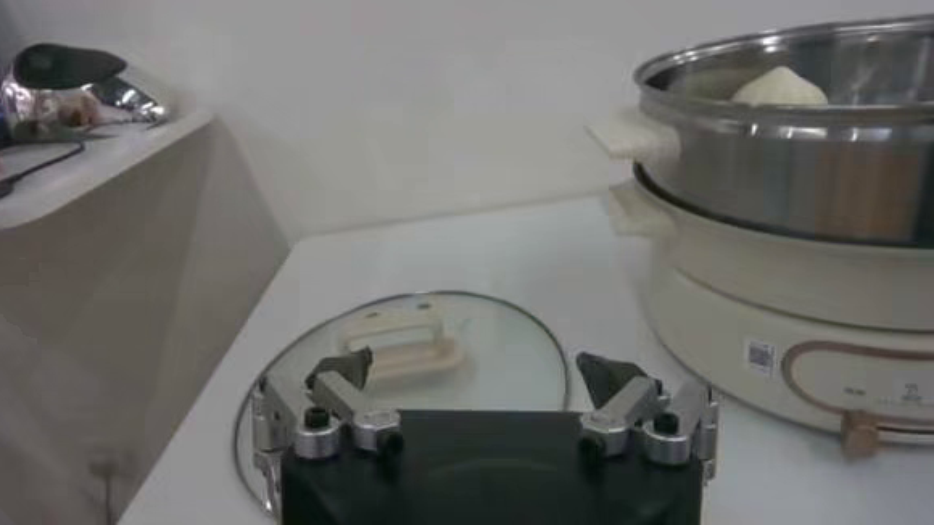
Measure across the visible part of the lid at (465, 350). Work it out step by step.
Physical size: about 26.6 cm
Edges: (289, 347), (563, 352)
Size in pixels = sqrt((563 - 289)^2 + (352 - 347)^2) = 274 px
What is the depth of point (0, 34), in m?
0.687
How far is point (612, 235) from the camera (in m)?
0.634
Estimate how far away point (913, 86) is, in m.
0.434
